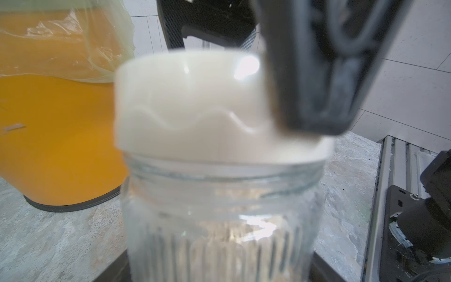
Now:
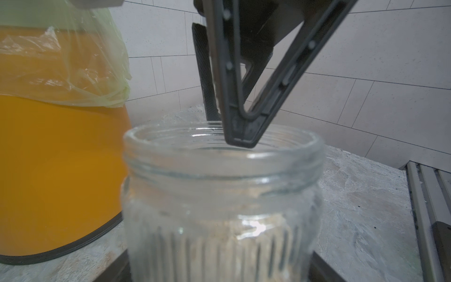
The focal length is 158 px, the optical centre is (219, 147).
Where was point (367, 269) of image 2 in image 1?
[330, 217]
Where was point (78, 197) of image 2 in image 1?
[102, 161]
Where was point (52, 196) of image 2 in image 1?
[82, 160]
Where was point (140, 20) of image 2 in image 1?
out of view
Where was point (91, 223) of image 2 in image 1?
[113, 182]
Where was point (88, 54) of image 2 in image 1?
[103, 33]
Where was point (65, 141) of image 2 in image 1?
[89, 114]
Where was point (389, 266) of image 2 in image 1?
[346, 216]
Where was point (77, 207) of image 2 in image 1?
[101, 169]
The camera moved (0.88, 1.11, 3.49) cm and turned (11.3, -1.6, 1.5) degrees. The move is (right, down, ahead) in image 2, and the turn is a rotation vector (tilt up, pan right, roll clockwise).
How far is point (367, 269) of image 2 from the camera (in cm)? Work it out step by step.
In image 1: (330, 217)
Lens distortion: small, but non-square pixels can throw off triangulation
Depth by eye ≈ 20.7 cm
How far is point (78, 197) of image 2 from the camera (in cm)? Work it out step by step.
In image 1: (102, 161)
Lens distortion: small
With the camera's turn undone = (102, 161) rotated by (-11.3, 1.6, -1.5) degrees = (105, 196)
Disparity in x = 105 − 78 = 27 px
Pixels from centre = 105 − 219 = -114 px
Depth = (focal length × move right − pixels from centre × move ahead) ÷ disparity = (158 × 0.88 − (-114) × 3.49) ÷ 27 = (139.04 − (-397.86)) ÷ 27 = 536.9 ÷ 27 = 19.9 cm
